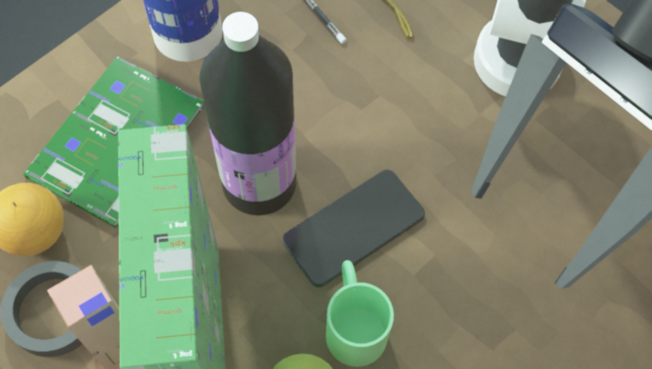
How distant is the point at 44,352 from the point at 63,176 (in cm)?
21.0

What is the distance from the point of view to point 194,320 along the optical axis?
0.674 m

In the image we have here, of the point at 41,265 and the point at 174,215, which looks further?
the point at 41,265

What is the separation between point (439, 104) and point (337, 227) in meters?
0.212

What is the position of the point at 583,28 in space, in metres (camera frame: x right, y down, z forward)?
(0.166, -0.101, 0.568)

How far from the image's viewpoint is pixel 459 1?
3.803 ft

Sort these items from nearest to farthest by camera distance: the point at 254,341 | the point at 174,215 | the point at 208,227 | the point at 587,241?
the point at 587,241, the point at 174,215, the point at 208,227, the point at 254,341

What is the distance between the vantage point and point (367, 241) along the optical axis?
100.4cm

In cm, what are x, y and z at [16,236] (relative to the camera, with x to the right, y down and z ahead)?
(-33.0, 5.5, 94.1)

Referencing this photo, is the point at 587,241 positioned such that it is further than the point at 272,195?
No

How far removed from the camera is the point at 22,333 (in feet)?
3.071

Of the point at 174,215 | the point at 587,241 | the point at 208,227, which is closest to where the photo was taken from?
the point at 587,241

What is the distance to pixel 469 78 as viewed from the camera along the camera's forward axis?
1109 mm

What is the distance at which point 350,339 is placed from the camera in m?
0.959

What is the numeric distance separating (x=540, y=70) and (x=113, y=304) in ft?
1.389

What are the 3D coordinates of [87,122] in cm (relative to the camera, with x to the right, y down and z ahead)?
(-28.7, -7.4, 106.0)

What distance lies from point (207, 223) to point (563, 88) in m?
0.495

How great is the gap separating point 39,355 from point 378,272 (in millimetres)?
379

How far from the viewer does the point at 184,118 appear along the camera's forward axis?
1065mm

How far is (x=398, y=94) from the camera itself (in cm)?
109.7

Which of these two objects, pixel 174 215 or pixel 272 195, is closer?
pixel 174 215

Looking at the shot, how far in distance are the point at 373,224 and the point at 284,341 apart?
16.7cm

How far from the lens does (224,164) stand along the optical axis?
3.051ft
